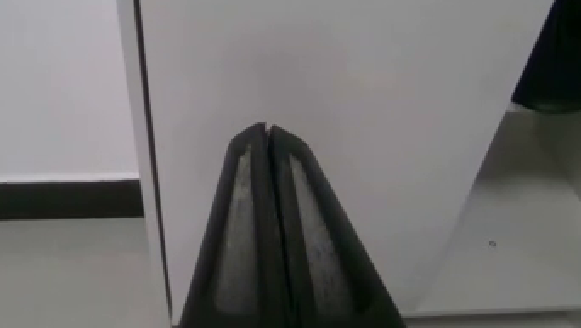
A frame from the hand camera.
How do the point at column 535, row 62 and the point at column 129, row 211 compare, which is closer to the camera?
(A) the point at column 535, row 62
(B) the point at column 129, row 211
A

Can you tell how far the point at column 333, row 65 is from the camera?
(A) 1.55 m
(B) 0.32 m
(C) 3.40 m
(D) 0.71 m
B

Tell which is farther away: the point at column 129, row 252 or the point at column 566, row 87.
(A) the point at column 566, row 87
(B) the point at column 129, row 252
B

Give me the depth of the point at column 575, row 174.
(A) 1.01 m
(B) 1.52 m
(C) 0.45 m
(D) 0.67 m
D

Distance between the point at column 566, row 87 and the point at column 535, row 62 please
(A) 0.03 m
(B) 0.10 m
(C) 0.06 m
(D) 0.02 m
A

